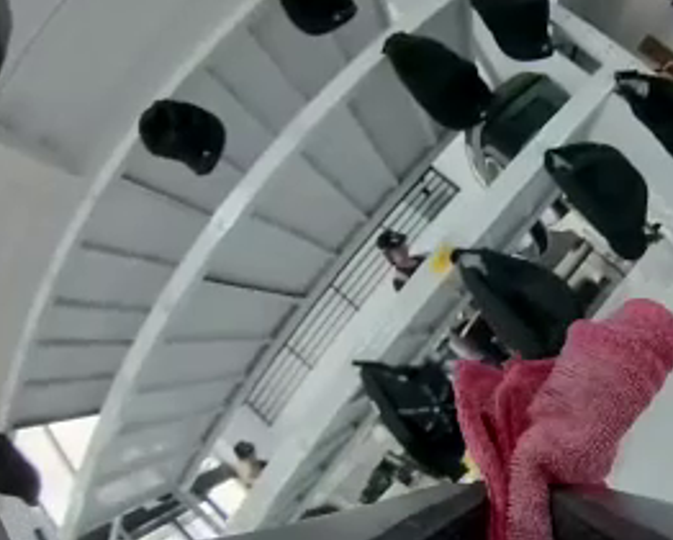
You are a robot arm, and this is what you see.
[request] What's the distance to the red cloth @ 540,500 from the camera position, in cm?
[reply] About 7.9 cm from the camera.
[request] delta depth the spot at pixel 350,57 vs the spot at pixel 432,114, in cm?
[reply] 66.8 cm more distance.
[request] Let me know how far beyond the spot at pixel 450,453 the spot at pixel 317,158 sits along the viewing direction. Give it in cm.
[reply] I'd say 37.9 cm.
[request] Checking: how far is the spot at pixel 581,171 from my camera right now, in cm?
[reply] Its depth is about 53.8 cm.
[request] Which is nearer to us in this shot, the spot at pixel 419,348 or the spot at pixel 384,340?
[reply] the spot at pixel 384,340
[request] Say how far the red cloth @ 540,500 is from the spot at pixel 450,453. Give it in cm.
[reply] I'd say 59.6 cm.
